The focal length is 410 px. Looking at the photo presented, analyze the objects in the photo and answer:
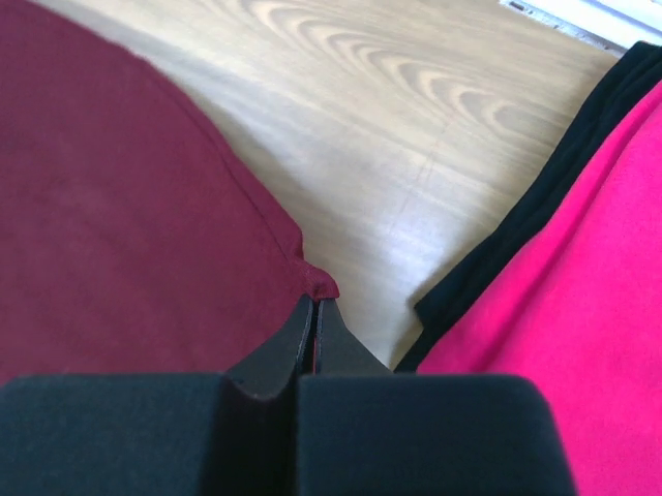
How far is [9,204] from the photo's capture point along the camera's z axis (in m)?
0.243

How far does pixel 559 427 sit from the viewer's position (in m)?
0.170

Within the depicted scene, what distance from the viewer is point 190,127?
242 millimetres

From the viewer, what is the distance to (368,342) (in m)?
0.256

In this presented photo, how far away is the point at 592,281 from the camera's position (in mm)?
172

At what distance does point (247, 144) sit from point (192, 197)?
0.156 ft

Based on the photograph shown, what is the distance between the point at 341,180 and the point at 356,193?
0.012 m

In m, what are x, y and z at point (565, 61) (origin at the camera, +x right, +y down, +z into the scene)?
(0.140, -0.114, 0.243)

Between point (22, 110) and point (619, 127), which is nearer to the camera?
point (619, 127)

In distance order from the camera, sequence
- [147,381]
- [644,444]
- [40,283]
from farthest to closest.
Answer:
[40,283]
[644,444]
[147,381]

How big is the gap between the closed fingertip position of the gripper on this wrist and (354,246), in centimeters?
10.8

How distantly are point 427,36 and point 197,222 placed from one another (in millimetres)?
178

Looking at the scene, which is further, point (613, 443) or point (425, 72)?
point (425, 72)

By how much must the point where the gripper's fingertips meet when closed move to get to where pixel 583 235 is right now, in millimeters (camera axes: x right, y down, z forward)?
(113, -26, 25)

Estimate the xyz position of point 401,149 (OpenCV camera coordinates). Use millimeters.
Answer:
(42, -62, 249)

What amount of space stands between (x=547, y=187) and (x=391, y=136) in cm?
9.3

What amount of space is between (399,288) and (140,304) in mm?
153

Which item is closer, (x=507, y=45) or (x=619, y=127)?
(x=619, y=127)

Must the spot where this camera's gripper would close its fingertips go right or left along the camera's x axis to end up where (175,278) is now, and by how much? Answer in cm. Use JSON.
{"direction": "left", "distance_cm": 8.5}

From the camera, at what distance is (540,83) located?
0.244m

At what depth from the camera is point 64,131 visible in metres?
0.247

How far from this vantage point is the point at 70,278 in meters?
0.236

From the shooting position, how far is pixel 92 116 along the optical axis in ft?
0.809

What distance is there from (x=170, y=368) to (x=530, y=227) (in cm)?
20.7

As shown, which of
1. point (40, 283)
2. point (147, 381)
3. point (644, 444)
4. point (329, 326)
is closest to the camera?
point (147, 381)

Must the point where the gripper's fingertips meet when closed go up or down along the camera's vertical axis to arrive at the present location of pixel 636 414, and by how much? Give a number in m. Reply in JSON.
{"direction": "down", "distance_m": 0.049}

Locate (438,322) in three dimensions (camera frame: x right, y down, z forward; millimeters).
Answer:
(59, 41, 230)
